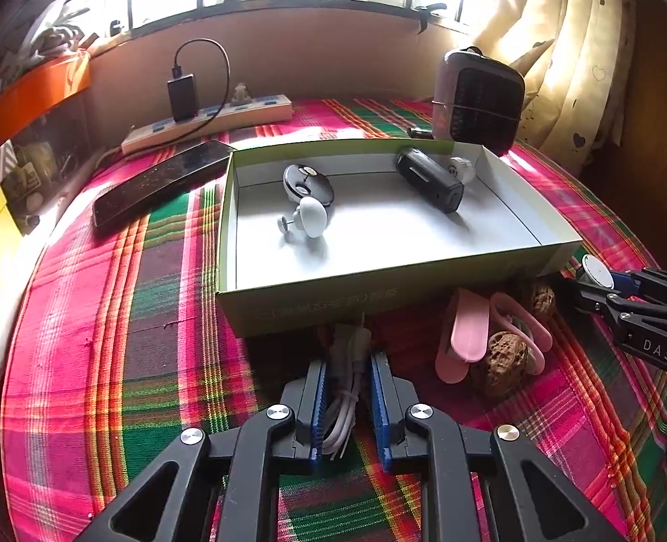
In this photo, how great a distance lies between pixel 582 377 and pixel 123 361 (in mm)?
271

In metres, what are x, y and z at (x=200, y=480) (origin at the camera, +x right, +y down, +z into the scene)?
(-0.034, 0.051, 0.050)

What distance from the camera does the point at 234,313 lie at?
0.371ft

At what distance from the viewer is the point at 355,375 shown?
11.3cm

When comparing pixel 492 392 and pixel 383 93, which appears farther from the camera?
pixel 383 93

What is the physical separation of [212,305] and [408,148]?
0.198 meters

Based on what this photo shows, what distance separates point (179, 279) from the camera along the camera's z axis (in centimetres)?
16.0

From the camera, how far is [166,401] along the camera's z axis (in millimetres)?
109

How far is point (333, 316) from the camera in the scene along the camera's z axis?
13.6cm

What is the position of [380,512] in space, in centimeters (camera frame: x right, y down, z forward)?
(1.7, 9.6, 8.1)

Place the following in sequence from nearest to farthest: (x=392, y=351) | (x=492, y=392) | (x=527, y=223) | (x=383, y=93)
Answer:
(x=492, y=392) < (x=392, y=351) < (x=527, y=223) < (x=383, y=93)

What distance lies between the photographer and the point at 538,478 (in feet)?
0.134

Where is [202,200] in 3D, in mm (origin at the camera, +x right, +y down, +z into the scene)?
(-111, -61, 218)

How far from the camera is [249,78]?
1.399ft

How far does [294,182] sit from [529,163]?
36.6 cm

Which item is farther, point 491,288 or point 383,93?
point 383,93

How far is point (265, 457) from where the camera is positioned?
5.7cm

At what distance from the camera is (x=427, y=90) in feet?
1.713

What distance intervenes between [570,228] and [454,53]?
0.229 metres

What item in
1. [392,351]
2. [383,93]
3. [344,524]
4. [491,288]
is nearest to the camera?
[344,524]

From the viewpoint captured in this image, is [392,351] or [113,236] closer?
[392,351]

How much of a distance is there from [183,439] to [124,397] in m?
0.084

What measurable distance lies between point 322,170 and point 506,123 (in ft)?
0.790
